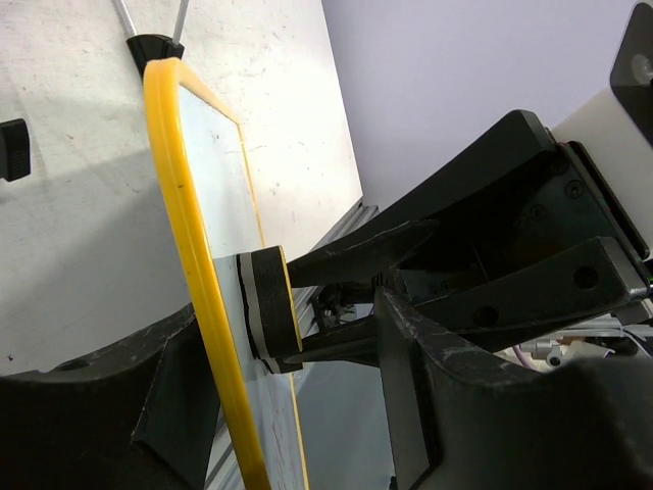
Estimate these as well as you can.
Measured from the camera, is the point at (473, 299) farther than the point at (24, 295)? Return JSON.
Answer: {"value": false}
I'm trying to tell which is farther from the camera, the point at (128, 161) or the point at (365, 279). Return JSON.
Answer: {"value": "point at (128, 161)"}
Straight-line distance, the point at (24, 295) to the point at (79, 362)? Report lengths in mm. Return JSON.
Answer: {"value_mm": 188}
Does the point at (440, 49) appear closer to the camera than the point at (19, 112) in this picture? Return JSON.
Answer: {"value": false}
